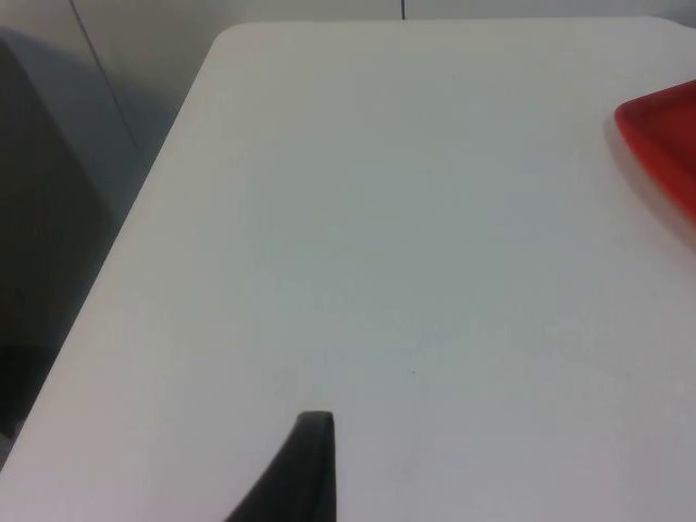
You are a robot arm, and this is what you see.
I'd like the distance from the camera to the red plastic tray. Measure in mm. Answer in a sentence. Measured from the camera, the red plastic tray is 588 mm away.
